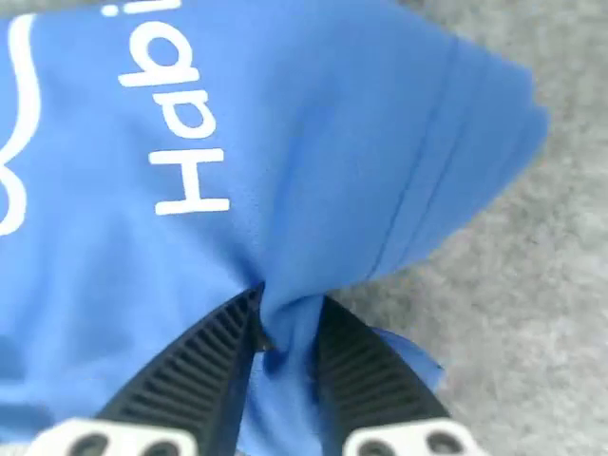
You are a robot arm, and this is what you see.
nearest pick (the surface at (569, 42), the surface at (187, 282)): The surface at (569, 42)
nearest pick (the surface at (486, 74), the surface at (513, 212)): The surface at (486, 74)
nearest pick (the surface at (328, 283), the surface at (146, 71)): The surface at (146, 71)
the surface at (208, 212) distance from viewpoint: 12.3 cm
